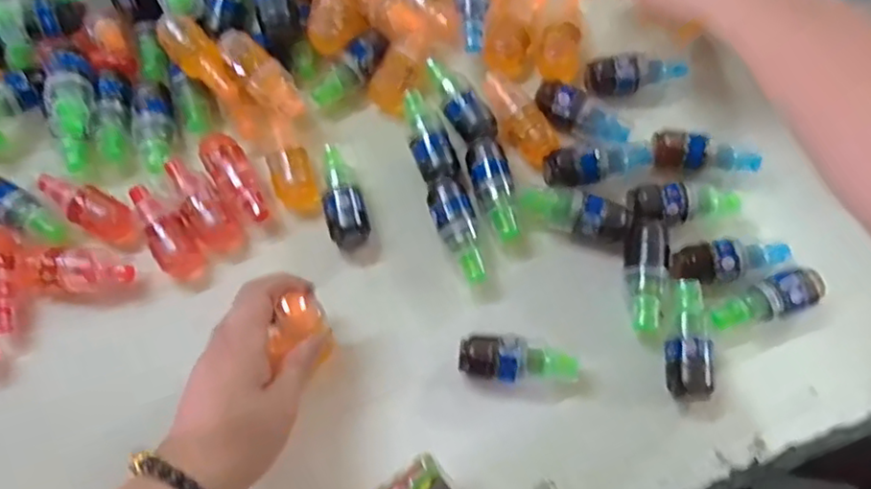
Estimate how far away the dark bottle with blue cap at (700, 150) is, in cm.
47.7
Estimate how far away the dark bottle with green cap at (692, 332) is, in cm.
43.2
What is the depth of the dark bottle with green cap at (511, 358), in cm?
42.7
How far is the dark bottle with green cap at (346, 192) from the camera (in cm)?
47.1
